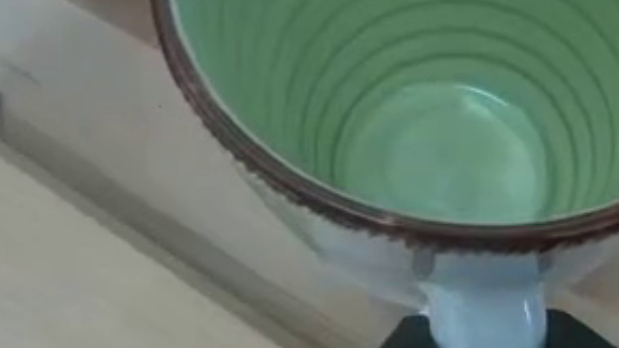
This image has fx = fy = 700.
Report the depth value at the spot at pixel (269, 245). I'd say 21.9 centimeters.
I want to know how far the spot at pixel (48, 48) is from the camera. Close to 25.8 centimeters.
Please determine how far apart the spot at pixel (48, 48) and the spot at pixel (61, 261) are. Best guess: 9.4 centimeters.
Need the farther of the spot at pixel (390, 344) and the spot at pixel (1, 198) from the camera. I'd go with the spot at pixel (1, 198).
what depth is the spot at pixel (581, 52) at Maybe 11.9 centimeters.
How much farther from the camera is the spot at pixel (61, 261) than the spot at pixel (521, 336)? The spot at pixel (61, 261) is 10.6 centimeters farther back.
